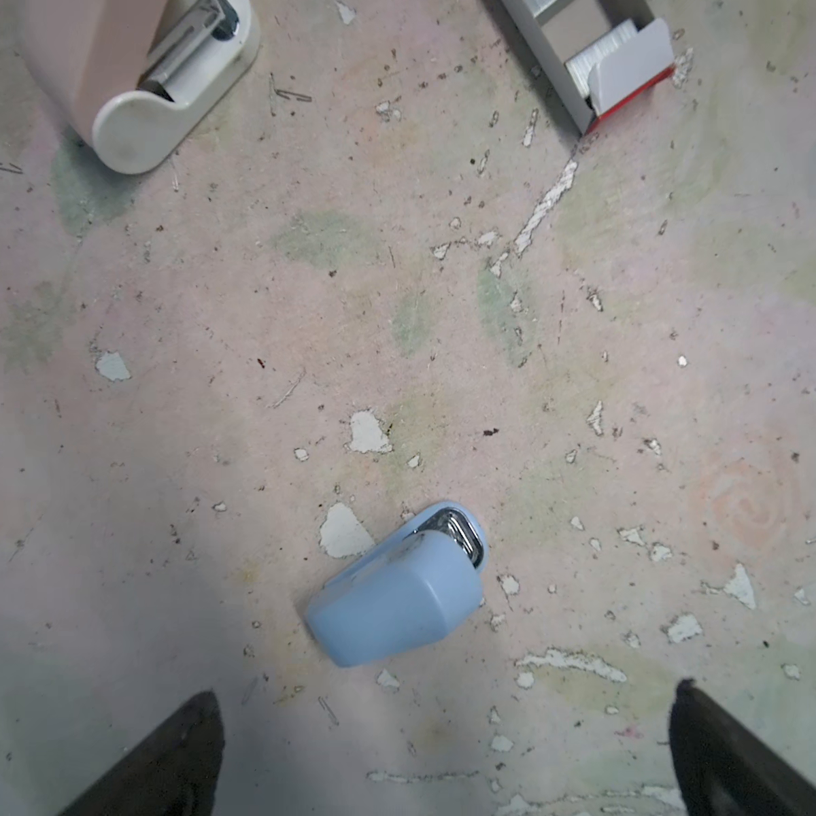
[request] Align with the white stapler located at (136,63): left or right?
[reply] left
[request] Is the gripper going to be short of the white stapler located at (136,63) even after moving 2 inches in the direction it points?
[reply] yes
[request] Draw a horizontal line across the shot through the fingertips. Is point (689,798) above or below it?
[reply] below
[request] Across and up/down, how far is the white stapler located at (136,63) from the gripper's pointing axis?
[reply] left 3.3 inches, up 4.7 inches
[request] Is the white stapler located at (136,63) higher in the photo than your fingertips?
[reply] yes
